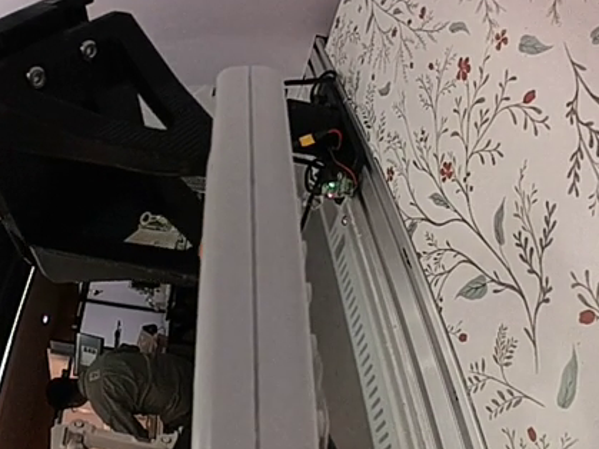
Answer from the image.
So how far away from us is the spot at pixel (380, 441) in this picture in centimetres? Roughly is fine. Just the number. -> 37
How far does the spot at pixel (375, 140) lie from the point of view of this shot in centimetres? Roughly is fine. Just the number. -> 48
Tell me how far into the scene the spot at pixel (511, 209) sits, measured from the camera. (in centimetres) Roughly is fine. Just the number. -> 28
